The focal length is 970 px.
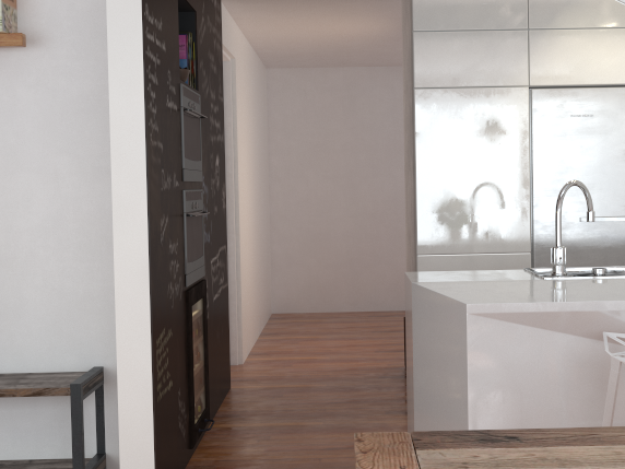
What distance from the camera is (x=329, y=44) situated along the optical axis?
8.25m

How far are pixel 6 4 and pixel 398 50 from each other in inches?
197

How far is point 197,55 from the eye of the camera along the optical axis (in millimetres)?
5179

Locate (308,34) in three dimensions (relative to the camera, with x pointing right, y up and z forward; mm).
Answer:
(-29, 1591, 7700)

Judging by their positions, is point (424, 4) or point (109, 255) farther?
point (424, 4)

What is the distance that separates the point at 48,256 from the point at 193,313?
0.80 meters

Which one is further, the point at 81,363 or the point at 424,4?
the point at 424,4

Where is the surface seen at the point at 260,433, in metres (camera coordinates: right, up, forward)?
(-0.27, -1.05, 5.16)

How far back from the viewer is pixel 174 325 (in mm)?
4341

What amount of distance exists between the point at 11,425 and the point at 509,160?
2.87 metres

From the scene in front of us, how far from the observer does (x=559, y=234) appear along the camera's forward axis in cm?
394

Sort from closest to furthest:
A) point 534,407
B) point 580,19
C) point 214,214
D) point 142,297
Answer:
point 534,407 < point 142,297 < point 580,19 < point 214,214

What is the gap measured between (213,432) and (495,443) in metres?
3.31

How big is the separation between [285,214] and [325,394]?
4069mm

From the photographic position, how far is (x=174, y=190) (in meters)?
4.40

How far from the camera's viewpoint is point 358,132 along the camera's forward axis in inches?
389

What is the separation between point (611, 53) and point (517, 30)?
20.9 inches

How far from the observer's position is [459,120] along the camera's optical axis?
5.28m

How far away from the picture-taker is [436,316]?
3.68m

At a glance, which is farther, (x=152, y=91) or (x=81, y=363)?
(x=81, y=363)

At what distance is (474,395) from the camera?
3.43 meters

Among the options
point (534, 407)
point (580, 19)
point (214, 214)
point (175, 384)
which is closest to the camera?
point (534, 407)

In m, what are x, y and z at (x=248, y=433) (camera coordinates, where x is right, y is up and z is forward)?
(-0.34, -1.05, 5.16)
